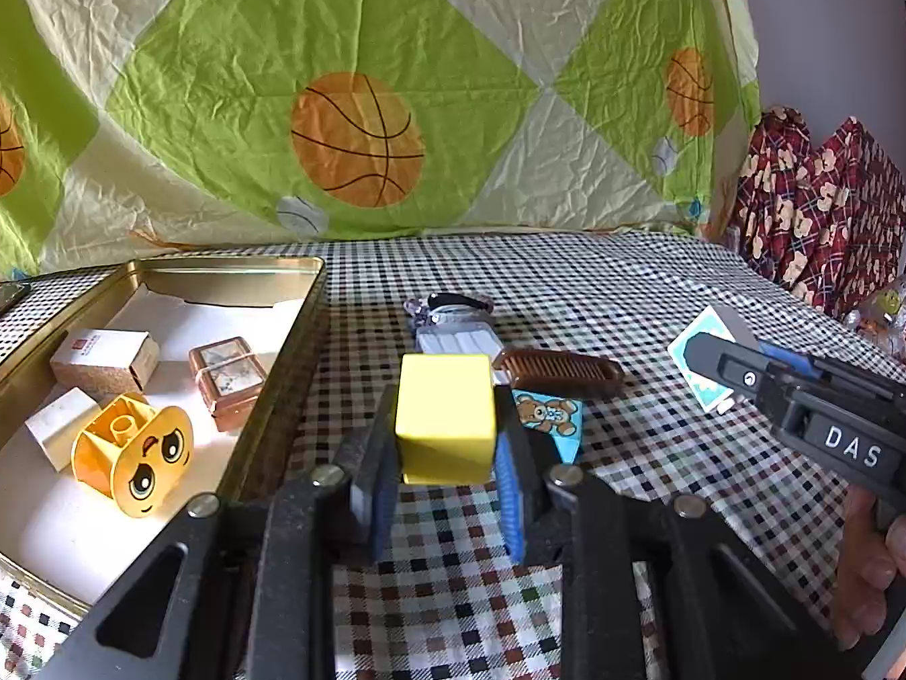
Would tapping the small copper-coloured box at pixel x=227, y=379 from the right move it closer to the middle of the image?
no
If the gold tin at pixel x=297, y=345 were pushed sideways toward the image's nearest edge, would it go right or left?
left
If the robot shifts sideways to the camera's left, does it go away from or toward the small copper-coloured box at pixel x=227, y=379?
toward
